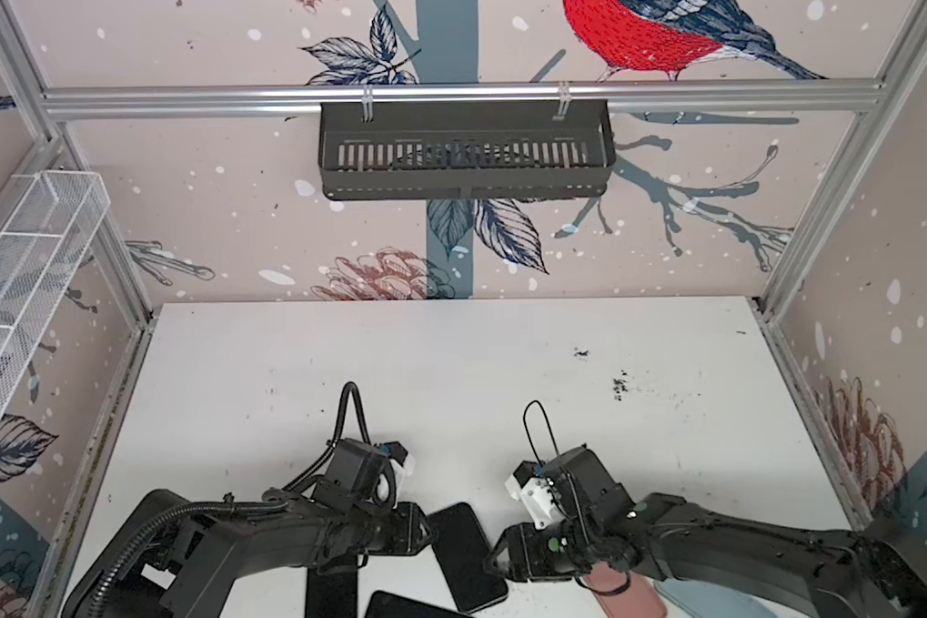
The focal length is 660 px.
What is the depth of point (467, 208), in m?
1.126
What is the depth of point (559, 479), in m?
0.733
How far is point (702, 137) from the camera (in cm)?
101.6
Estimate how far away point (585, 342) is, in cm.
118.3
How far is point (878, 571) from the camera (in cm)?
50.3
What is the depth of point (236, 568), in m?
0.508
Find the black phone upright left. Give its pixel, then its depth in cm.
(331, 596), 88.0 cm
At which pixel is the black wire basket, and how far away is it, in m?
(366, 151), 0.958 m
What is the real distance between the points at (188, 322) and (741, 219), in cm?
100.8
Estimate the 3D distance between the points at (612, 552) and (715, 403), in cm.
53.5
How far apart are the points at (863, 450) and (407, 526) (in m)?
0.726
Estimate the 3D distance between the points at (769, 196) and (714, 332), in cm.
25.0
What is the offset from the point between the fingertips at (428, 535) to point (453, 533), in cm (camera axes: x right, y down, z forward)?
3.6, -0.2, 0.4
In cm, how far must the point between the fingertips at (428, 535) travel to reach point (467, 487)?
9.8
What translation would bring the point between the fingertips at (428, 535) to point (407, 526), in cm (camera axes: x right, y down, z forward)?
-2.7, -3.7, -10.0
